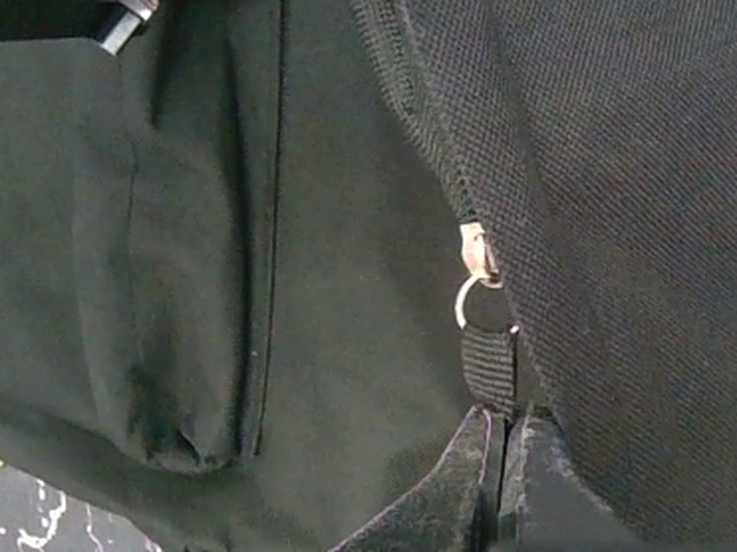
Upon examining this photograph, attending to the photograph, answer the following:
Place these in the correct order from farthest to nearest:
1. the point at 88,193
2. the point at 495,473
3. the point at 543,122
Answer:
the point at 88,193 → the point at 543,122 → the point at 495,473

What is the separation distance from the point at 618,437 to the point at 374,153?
0.167m

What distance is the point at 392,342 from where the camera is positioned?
0.289m

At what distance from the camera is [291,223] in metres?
0.304

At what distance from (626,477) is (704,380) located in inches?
0.96

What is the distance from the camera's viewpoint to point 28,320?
359mm

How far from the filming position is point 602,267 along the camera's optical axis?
0.143 meters

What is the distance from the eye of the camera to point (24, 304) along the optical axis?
35.9 centimetres

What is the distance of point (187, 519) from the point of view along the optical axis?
0.344 meters

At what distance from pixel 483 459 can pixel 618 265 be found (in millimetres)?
50

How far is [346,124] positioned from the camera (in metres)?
0.290

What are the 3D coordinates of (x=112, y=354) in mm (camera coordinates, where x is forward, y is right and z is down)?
(334, -89, 29)

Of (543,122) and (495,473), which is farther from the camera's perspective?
(543,122)

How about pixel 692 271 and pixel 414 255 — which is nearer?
pixel 692 271

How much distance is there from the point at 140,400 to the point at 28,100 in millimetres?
114

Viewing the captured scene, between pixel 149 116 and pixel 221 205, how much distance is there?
38 mm

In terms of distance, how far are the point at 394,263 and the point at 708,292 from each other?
0.485 feet

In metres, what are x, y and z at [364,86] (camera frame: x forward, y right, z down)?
(0.284, 0.000, -0.060)

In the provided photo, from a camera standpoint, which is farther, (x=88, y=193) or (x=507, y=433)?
(x=88, y=193)

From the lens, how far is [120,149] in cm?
32.4

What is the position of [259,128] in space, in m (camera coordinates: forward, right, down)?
(0.301, -0.034, -0.048)

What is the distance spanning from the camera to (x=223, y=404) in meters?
0.322

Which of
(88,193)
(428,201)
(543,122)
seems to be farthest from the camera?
(88,193)
